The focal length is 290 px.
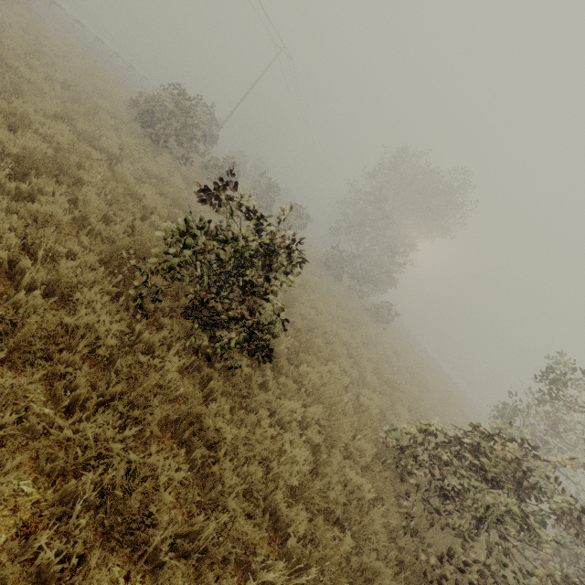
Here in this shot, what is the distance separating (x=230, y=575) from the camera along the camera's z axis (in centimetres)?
315

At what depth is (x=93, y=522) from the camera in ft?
8.77

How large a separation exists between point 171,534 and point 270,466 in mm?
1573

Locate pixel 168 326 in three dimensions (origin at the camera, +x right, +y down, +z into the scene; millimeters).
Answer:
(-2073, 574, 4895)

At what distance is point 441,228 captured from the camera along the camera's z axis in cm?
2517

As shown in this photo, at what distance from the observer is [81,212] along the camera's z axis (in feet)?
18.7

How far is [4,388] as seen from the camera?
269 centimetres

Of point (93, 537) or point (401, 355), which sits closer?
point (93, 537)

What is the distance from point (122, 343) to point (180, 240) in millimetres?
1734

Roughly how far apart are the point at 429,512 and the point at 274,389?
13.1 ft

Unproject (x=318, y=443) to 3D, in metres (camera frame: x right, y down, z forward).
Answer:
(0.53, 3.06, 5.91)

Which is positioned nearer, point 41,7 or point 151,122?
point 151,122

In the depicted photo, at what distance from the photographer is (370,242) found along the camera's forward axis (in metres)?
27.2

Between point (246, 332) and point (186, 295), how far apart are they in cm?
118

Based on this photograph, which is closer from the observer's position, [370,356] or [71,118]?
[71,118]

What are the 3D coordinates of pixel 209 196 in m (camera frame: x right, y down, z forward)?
(-1.28, -1.48, 4.54)

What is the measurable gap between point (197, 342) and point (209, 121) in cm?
2059

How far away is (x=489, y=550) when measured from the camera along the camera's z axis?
15.2 feet

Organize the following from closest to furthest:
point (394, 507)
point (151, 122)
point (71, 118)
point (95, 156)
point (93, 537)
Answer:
point (93, 537), point (394, 507), point (95, 156), point (71, 118), point (151, 122)

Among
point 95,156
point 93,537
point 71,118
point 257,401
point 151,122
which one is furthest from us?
point 151,122

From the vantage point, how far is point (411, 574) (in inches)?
192

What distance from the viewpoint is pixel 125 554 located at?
2668 mm
